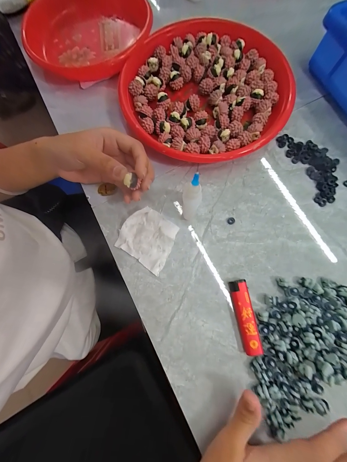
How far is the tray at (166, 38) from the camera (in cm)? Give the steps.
Edge pixels: (117, 90), (296, 90)
Actual size: about 25.8 cm
Apparent size = 296 - 117 = 179 px
Focal length: about 180 px
Distance from the camera = focal length * actual size / apparent size = 180 * 25.8 / 179 = 25.9 cm
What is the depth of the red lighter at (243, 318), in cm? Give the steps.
Edge pixels: (236, 280), (255, 356)
Actual size: about 8.8 cm
Apparent size = sqrt((255 - 236)^2 + (356 - 280)^2) = 78 px
Distance from the camera = focal length * actual size / apparent size = 180 * 8.8 / 78 = 20.3 cm
